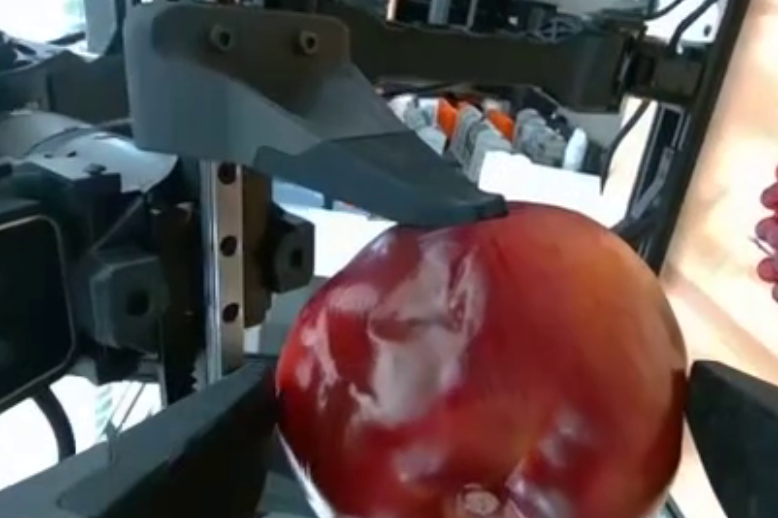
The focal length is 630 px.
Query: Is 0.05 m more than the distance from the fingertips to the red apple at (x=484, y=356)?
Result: Yes
